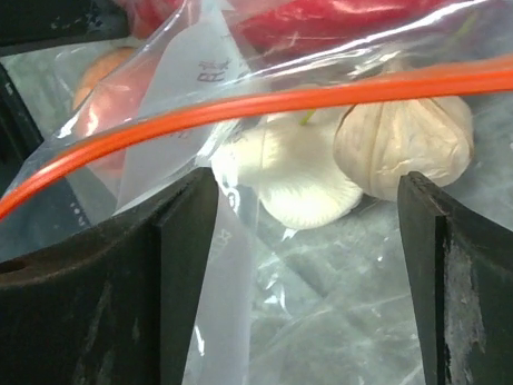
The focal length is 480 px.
lateral correction for the garlic bulb at <404, 141>: right
camera depth of the garlic bulb at <404, 141>: 17.4 centimeters
